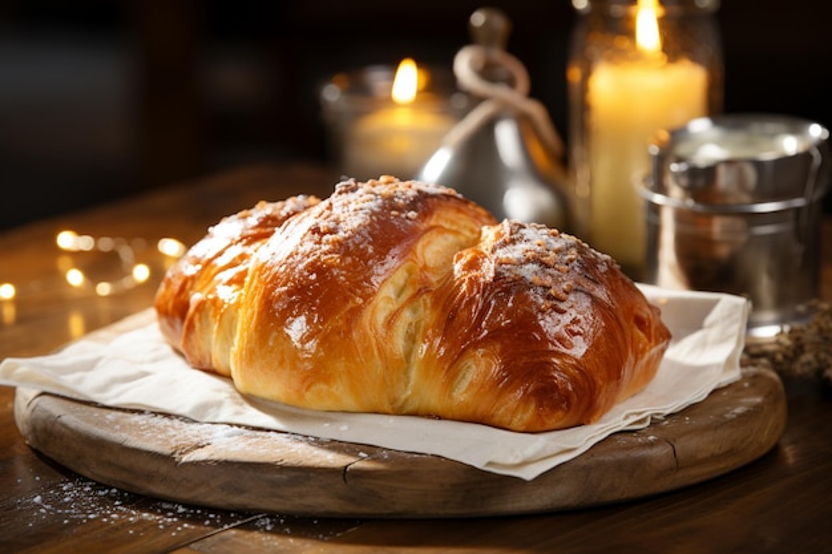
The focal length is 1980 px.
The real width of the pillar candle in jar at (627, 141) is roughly 0.06 m.
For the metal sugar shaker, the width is 0.07 m.
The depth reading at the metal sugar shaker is 1.00 m.
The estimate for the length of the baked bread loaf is 0.19 m.
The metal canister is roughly 0.08 m across.
